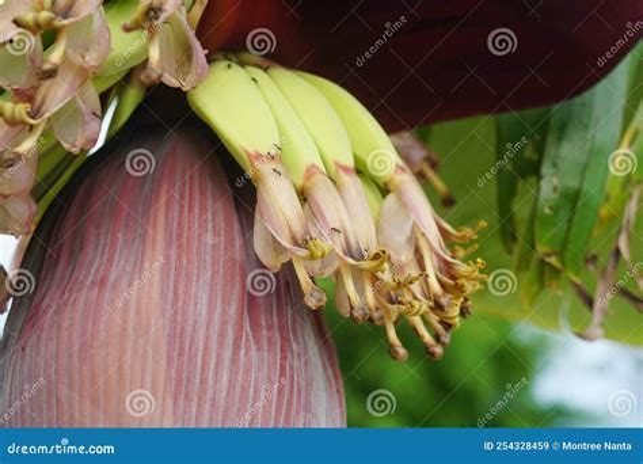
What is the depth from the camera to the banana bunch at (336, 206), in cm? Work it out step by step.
Edges: (211, 65), (448, 342)
True size parallel to the image plane ~ 11.6 cm
Apparent size = sqrt((448 - 211)**2 + (342 - 65)**2) = 365 px
Focal length ~ 1820 px
Depth = focal length * true size / apparent size = 1820 * 11.6 / 365 = 57.8 cm
